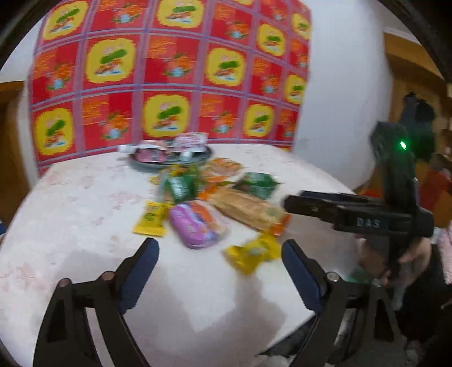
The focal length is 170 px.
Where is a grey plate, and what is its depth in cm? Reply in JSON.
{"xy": [150, 165], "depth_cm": 26.9}
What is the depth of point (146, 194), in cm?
22.3
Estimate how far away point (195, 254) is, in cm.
15.1
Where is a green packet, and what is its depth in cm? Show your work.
Location: (256, 185)
Edges: (241, 177), (275, 190)
Span in the image = √((275 − 241)² + (190 − 177)²) = 36 px
Physical span ≈ 5.0 cm
Depth = focal length × physical span / span in the image = 170 × 5.0 / 36 = 23.6 cm
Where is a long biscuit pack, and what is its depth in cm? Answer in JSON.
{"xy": [246, 209], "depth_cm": 18.6}
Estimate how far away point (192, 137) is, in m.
0.358
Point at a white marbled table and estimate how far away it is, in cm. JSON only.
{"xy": [85, 212], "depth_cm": 16.8}
